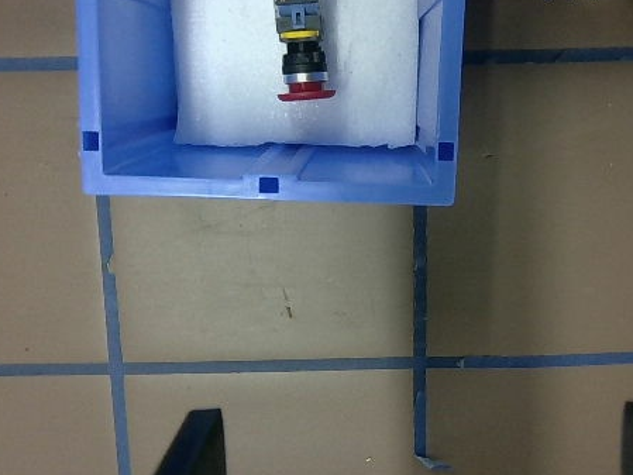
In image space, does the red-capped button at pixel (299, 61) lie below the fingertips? No
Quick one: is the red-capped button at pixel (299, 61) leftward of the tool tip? Yes
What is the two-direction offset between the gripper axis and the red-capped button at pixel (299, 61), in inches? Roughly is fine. left 2 / up 4
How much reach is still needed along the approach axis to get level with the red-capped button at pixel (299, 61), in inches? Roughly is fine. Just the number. 11
